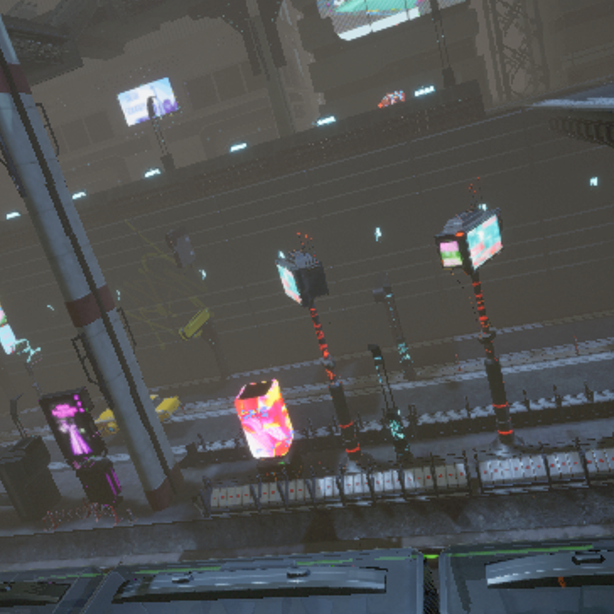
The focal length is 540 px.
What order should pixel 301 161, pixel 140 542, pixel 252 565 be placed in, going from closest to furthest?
pixel 252 565 < pixel 140 542 < pixel 301 161

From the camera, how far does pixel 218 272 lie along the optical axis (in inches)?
1380

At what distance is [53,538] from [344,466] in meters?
14.3

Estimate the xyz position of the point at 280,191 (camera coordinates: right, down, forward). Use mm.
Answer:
(-1599, -6984, 32188)

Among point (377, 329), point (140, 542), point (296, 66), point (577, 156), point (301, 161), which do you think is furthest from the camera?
point (296, 66)

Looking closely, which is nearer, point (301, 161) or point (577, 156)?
point (577, 156)

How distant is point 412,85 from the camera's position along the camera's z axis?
126 ft

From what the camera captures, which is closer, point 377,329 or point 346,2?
point 377,329

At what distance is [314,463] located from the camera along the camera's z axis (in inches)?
965

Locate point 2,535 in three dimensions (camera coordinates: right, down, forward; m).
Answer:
(-14.62, 10.91, 25.91)

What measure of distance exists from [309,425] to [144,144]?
112 feet

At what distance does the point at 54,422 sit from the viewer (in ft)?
80.6

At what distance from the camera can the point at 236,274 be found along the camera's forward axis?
34.8 meters

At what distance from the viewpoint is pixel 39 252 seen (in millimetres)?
36994

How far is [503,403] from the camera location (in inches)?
828

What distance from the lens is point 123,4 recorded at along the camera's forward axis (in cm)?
3083

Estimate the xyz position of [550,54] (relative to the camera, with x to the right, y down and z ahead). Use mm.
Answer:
(18050, -18793, 39930)

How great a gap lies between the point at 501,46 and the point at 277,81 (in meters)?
16.1

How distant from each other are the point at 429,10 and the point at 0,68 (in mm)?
28263

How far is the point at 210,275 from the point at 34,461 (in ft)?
48.9

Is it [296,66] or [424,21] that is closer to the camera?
[424,21]

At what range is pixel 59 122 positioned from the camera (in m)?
49.4

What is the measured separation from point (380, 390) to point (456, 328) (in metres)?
7.22
